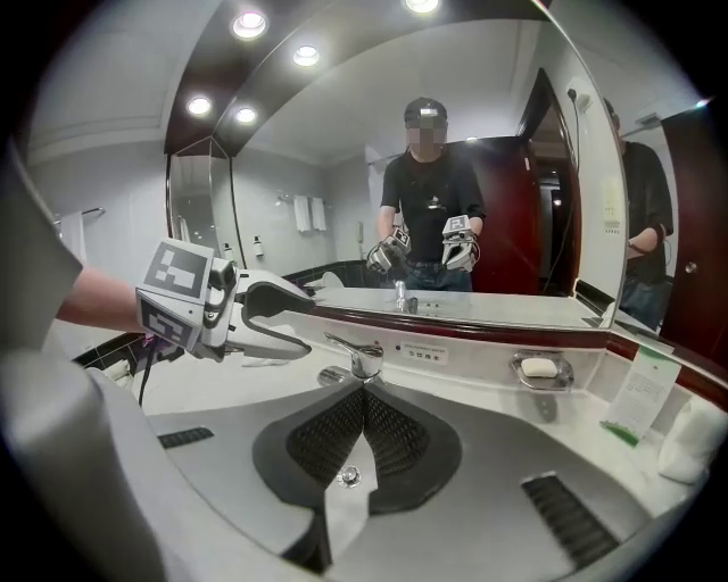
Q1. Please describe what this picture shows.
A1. The picture shows a fisheye view of a bathroom counter with a faucet, a soap dish and a gripper bearing black-and-white markers, while a mirror reflects a person in a black shirt and cap whose face is pixelated.

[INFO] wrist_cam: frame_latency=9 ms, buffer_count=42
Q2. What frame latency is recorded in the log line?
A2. The recorded frame latency is 9 ms.

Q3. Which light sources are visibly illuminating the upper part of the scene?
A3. Several round, recessed ceiling lights are illuminating the scene.

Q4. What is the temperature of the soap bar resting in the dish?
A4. The temperature of the soap bar cannot be determined from the photo.

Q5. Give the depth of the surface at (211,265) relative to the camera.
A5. about 139 millimetres

